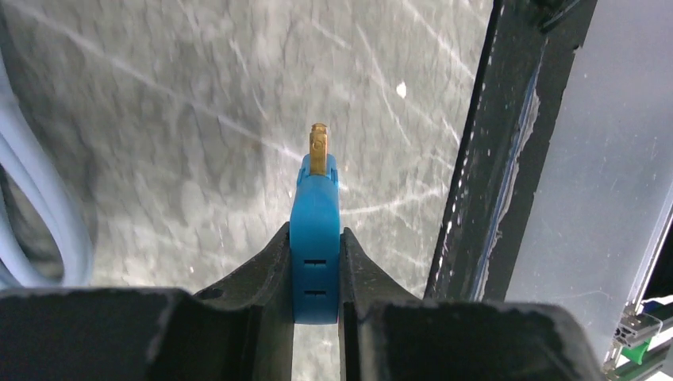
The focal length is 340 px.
whether the point at x=466, y=149 is farther from the viewer than the point at x=84, y=205
(yes/no) -> yes
Need depth of the point at x=139, y=173 from the camera. Use inches. Just the number. -> 7.1
Q: distance between the point at x=139, y=173 and the point at x=437, y=18? Use inches. Just the number. -> 8.7
Which one's further back, the point at x=94, y=238 or the point at x=615, y=44? -> point at x=615, y=44
Report the depth value at the point at x=437, y=18. Use inches. Just the number. -> 9.6
